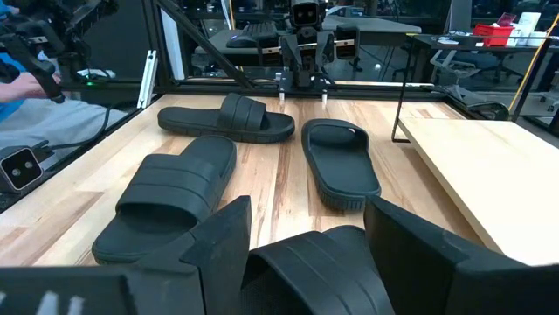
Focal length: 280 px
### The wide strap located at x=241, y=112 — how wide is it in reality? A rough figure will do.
Approx. 73 mm

